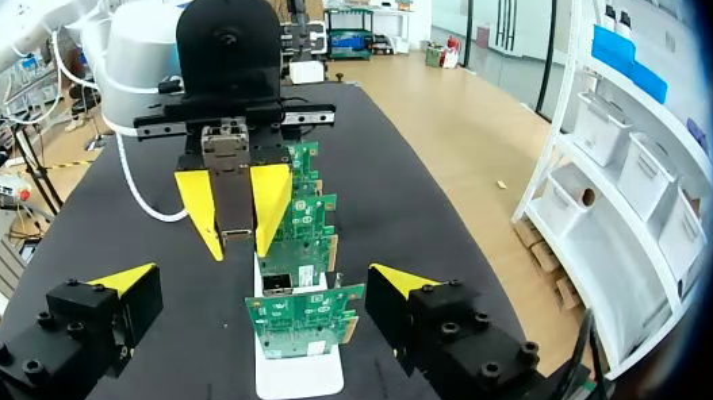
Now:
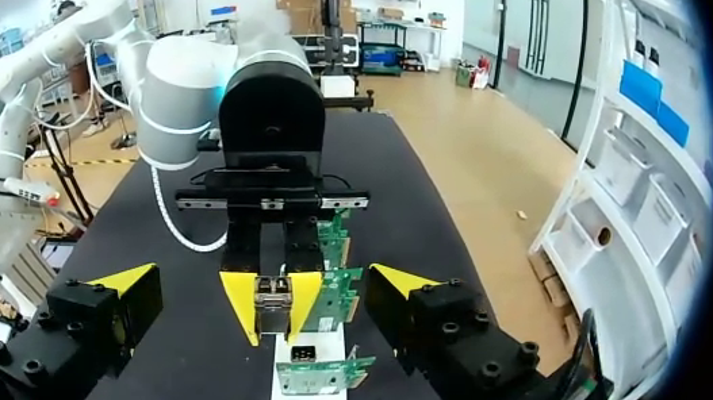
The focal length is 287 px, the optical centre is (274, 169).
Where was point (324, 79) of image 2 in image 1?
[292, 65]
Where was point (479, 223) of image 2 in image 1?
[459, 195]
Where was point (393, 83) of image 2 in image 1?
[362, 66]
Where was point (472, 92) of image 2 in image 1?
[443, 71]
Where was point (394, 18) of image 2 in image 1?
[361, 3]
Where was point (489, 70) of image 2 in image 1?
[458, 50]
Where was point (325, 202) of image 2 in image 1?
[288, 116]
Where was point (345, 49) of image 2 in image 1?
[313, 36]
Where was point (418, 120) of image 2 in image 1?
[390, 101]
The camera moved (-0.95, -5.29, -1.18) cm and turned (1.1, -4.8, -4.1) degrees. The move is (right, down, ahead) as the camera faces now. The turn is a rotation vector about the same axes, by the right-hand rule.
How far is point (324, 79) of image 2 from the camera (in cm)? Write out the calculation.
In image 1: (292, 65)
Lens distortion: small
Corrected for the turn = (292, 65) rotated by (-1.1, 4.8, 4.1) degrees = (323, 73)
Parallax in y = 73 − 79 = -6 px, too small to triangulate
Estimated depth ≈ 226.6 cm
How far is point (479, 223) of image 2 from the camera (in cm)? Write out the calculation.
In image 1: (459, 195)
Lens distortion: too large to triangulate
Estimated depth ≈ 127.9 cm
